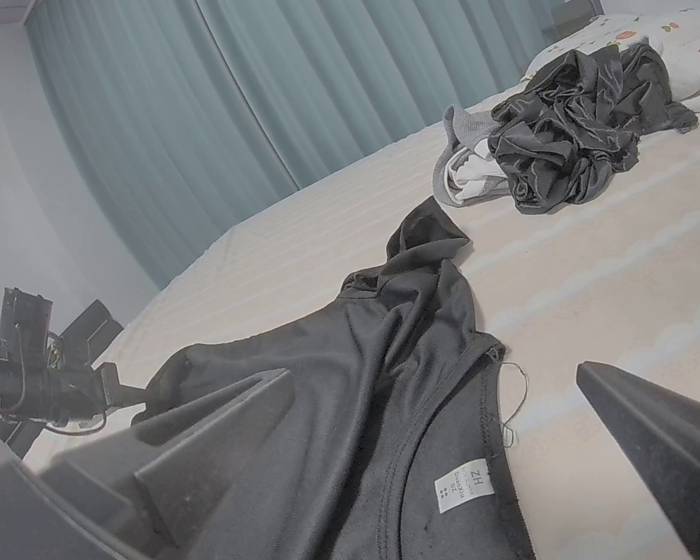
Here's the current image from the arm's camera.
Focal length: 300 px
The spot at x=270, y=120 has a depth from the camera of 59.7 inches.
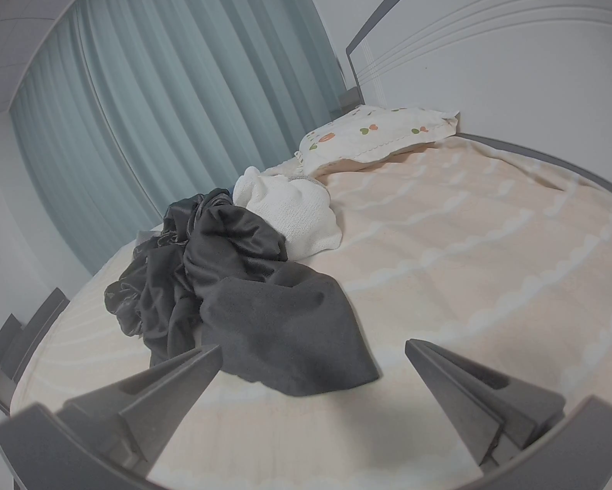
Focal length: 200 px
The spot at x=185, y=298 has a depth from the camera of 8.4 inches.
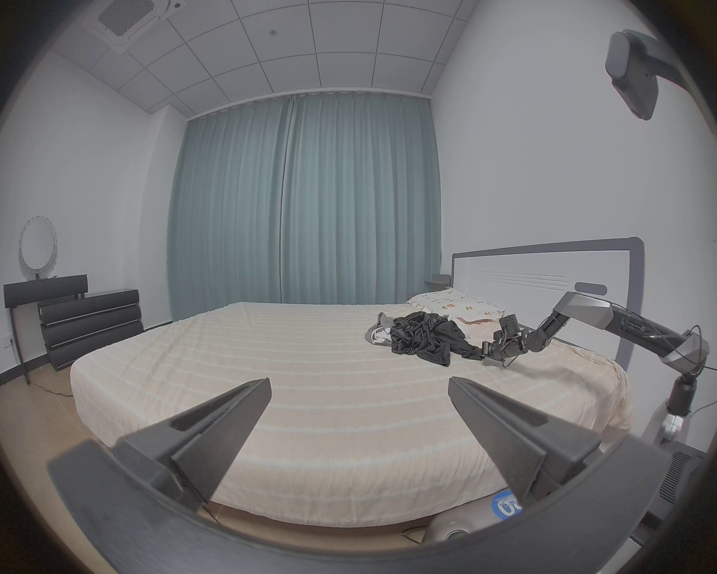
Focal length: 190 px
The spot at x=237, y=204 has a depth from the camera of 72.7 inches.
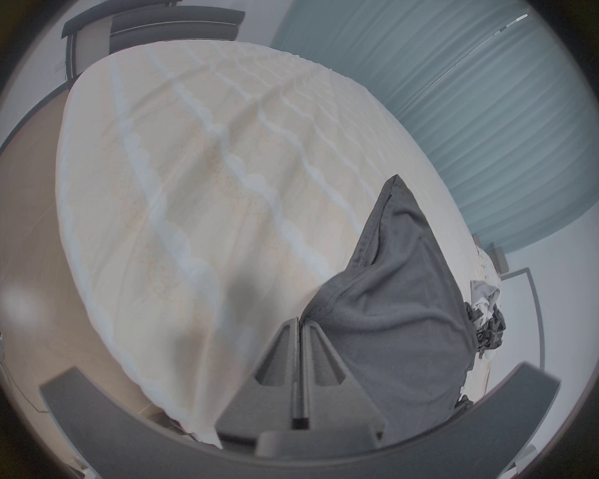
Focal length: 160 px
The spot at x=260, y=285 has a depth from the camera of 4.1 inches.
